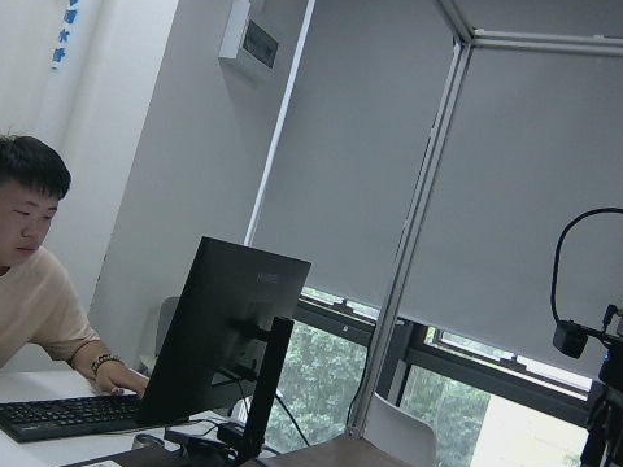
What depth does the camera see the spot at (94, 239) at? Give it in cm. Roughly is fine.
223
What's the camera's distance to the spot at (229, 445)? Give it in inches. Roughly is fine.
49
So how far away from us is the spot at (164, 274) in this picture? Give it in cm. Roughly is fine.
251
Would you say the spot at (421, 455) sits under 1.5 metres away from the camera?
No.
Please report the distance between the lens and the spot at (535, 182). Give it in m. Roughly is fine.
2.44
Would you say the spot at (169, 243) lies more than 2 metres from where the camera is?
Yes.
